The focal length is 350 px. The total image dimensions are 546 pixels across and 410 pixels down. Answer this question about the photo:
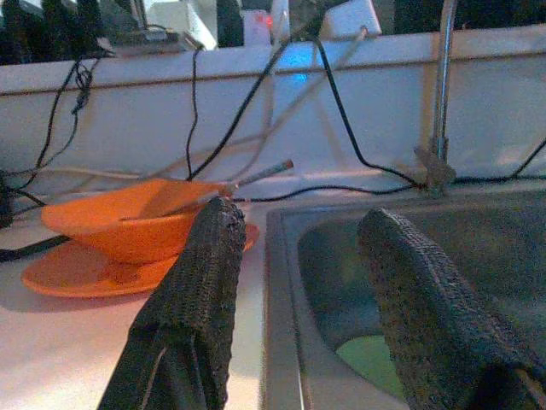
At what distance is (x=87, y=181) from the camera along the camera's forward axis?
55.7cm

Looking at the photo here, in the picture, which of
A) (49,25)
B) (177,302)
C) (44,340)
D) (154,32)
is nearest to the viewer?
(177,302)

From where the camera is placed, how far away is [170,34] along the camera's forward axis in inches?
18.11

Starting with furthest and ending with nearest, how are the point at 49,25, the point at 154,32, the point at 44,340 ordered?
the point at 49,25 → the point at 154,32 → the point at 44,340

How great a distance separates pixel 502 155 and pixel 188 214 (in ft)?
1.75

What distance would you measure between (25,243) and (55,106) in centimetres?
21.1

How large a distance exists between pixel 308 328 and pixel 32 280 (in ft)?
0.83

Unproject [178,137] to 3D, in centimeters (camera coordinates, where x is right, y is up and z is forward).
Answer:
(-14.8, 11.2, 53.6)

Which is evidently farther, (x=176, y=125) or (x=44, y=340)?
(x=176, y=125)

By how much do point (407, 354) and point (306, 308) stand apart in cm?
20.3

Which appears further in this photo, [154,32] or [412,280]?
[154,32]

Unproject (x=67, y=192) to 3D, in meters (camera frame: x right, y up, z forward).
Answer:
(-0.335, 0.029, 0.561)

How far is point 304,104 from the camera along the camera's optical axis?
52.5 cm

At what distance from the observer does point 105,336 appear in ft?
0.83

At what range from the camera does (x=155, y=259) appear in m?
0.36

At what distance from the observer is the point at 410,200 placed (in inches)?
20.65

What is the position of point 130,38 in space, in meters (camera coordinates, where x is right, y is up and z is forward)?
(-0.192, 0.231, 0.462)

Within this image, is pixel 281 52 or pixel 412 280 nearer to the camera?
pixel 412 280

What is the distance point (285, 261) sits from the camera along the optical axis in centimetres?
35.8

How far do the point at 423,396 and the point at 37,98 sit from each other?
2.077ft

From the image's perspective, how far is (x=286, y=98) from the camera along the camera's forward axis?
52.0cm

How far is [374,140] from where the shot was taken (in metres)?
0.55

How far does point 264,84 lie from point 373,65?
16.4 cm
